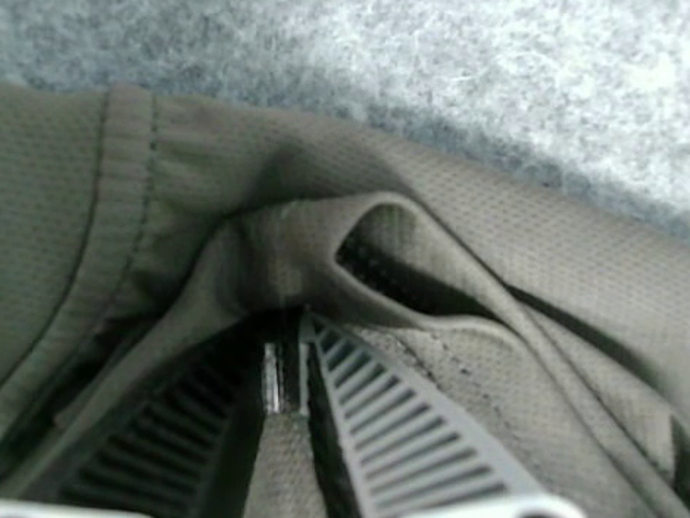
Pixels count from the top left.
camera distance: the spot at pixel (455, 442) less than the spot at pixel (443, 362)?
Yes.
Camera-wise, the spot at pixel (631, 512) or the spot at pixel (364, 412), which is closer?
The spot at pixel (364, 412).
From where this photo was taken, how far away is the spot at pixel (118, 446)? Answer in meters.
0.086 m.
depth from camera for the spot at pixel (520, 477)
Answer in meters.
0.088 m.
